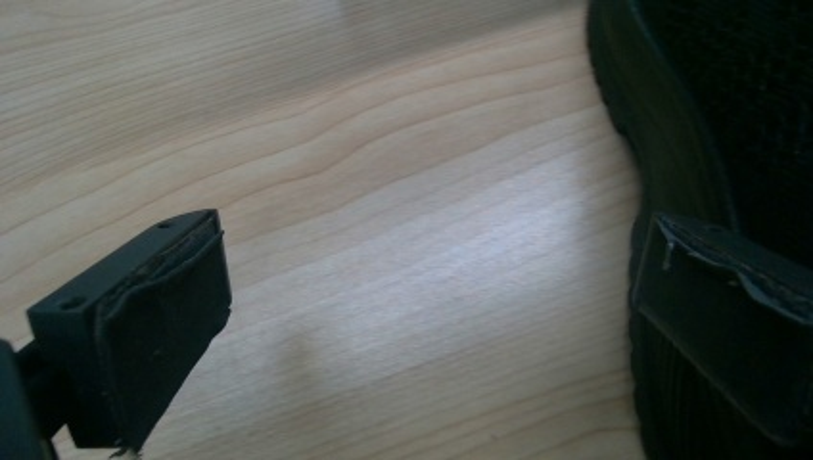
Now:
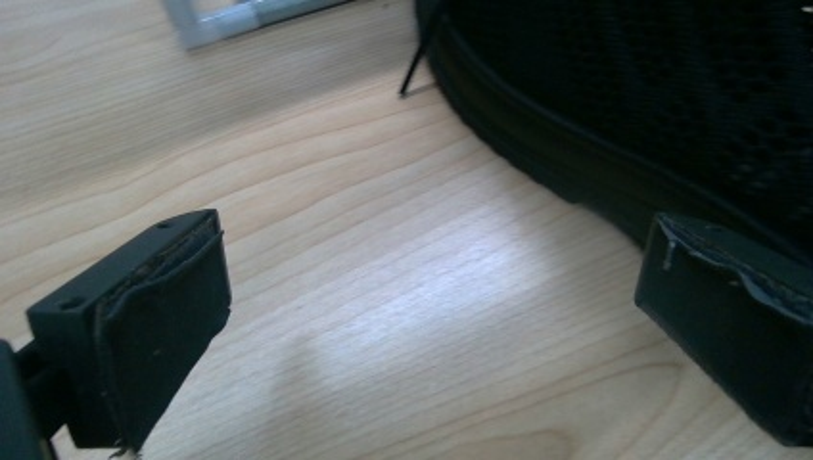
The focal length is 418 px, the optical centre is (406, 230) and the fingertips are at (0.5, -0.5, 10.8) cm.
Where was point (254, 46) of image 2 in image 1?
out of view
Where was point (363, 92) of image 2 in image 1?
[528, 34]
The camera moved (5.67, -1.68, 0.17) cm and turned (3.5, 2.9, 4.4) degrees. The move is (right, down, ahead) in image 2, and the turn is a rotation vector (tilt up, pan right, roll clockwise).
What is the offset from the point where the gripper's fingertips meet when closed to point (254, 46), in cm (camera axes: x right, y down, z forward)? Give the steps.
Same point in image 1: out of view, so can't triangulate
Depth ≈ 19.0 cm
Right of the camera = (x − centre x) × depth / focal length = (254 − 406) × 19.0 / 418 = -6.9 cm
Down from the camera = (y − centre y) × depth / focal length = (46 − 230) × 19.0 / 418 = -8.4 cm
Offset = (right, down, depth) − fingertips = (-6.9, -8.4, 19.0) − (0.5, -0.5, 10.8) = (-7.4, -7.9, 8.2) cm
Between the fingers? no
